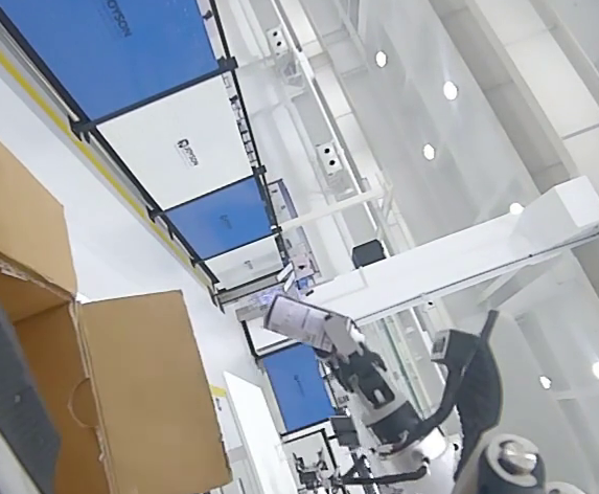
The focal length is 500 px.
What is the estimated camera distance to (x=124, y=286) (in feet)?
10.60

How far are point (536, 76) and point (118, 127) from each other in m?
4.15

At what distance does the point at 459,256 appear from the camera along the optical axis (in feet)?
18.16

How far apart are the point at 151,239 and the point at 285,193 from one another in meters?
2.78

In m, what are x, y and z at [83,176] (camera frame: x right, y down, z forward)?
(-1.383, -0.461, 3.113)

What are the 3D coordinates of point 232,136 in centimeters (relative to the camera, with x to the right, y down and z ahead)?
(-51.6, -85.1, 391.7)

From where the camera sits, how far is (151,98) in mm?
3281

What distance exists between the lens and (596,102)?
5.26 m

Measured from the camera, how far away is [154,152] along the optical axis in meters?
3.75

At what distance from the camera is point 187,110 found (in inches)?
137.66

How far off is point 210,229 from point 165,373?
4584mm

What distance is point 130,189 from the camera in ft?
13.26

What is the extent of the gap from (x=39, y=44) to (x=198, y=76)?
0.99 metres

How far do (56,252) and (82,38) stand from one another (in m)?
2.65

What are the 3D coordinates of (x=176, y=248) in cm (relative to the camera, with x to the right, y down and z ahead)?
(-124.8, 1.2, 502.4)

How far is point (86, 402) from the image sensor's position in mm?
467

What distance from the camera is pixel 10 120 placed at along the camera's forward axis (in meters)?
2.35
